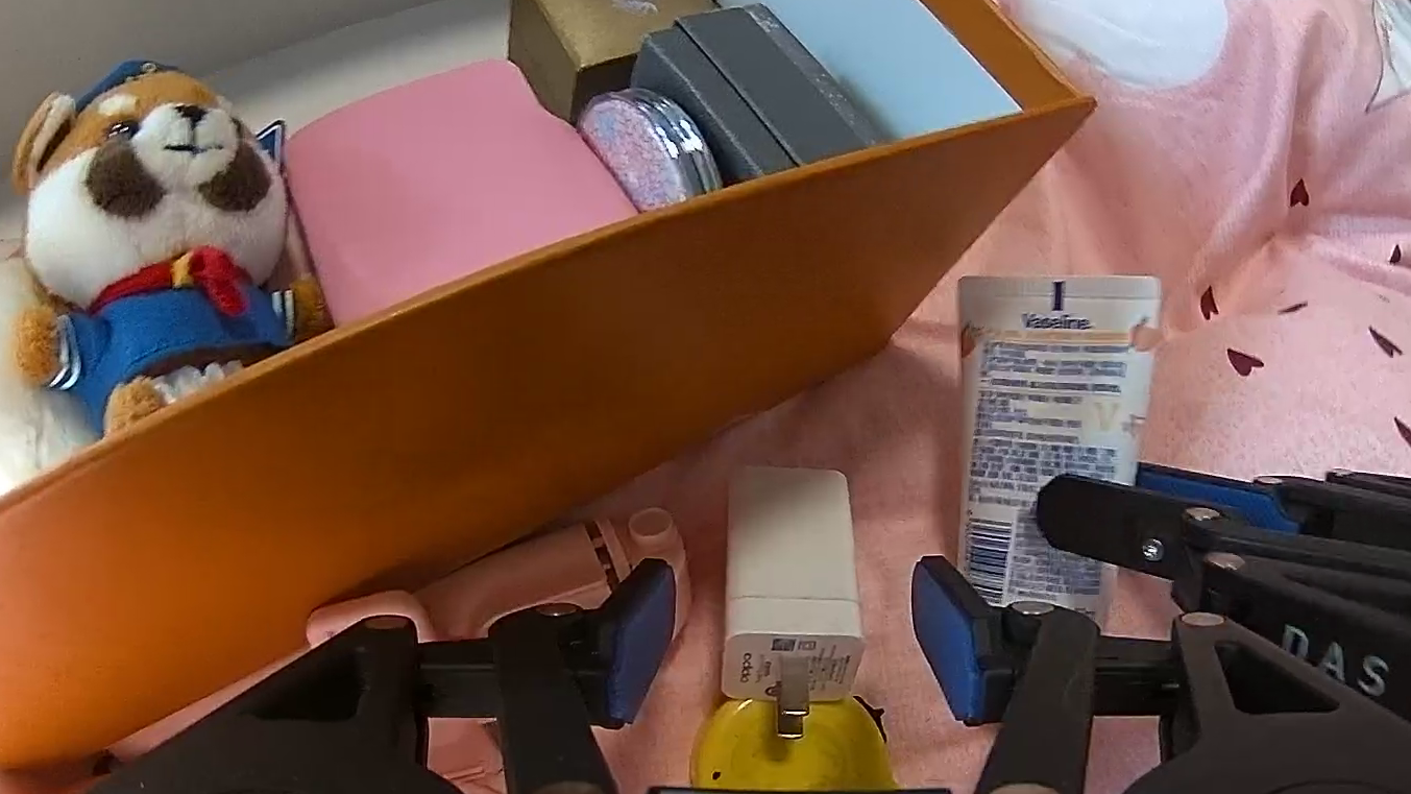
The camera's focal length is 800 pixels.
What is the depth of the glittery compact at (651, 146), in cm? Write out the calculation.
Physical span ≈ 2.3 cm
Endpoints: (613, 176), (690, 118)
Span in pixels = √((690 - 613)² + (176 - 118)²) = 96 px
Depth = focal length × physical span / span in pixels = 800 × 2.3 / 96 = 19.2 cm
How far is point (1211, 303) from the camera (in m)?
0.274
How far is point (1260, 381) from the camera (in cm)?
21.5
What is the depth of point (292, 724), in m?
0.062
